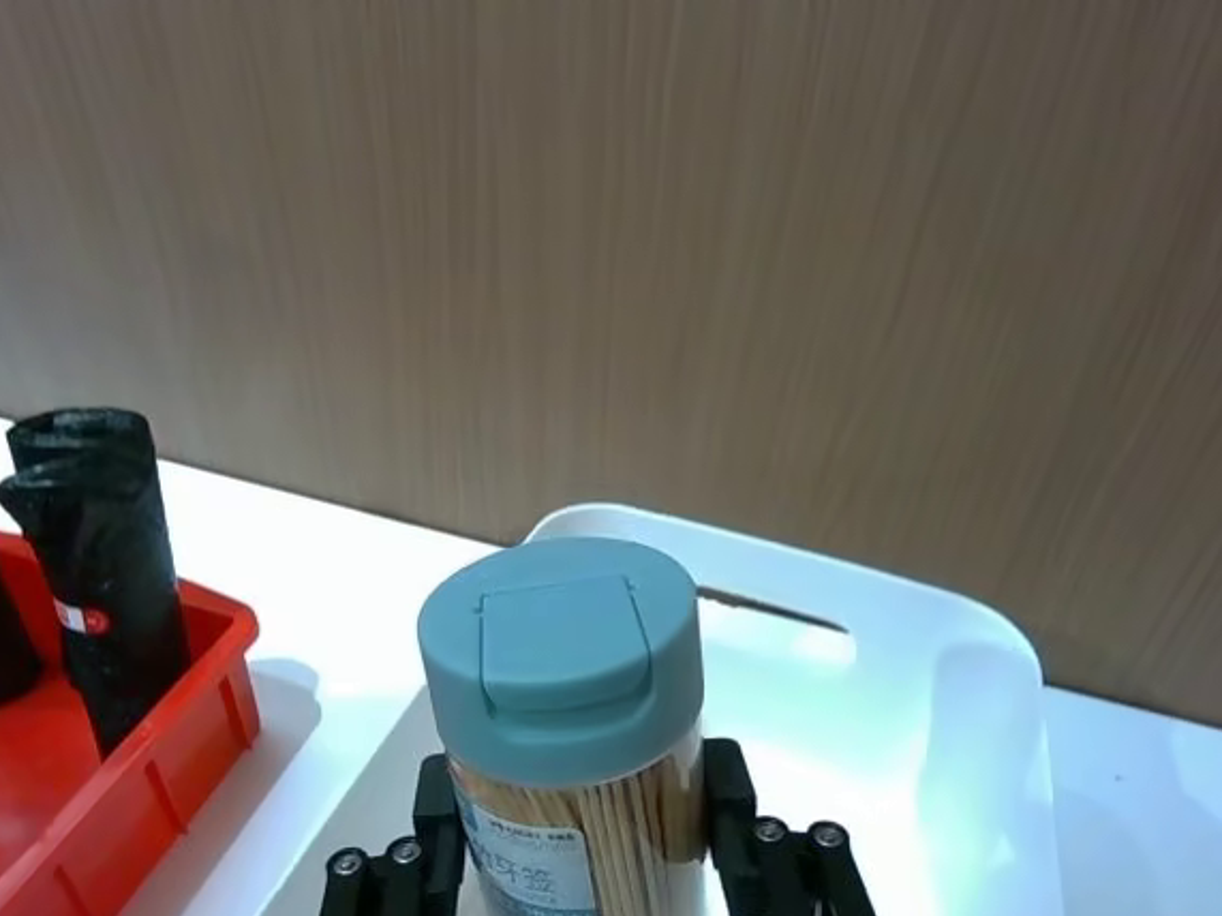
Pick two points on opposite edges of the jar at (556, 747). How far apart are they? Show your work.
True span ~ 4.0 cm
Endpoints: (448, 754), (698, 740)
Span in the image = sqrt((698 - 448)**2 + (754 - 740)**2) = 250 px
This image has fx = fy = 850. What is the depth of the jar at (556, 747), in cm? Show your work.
Distance = focal length * true span / span in the image = 850 * 4.0 / 250 = 13.6 cm
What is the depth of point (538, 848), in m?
0.132
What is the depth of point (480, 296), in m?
0.425
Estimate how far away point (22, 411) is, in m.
0.604
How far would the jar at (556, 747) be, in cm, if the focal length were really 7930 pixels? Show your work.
Distance = focal length * true span / span in the image = 7930 * 4.0 / 250 = 126.9 cm
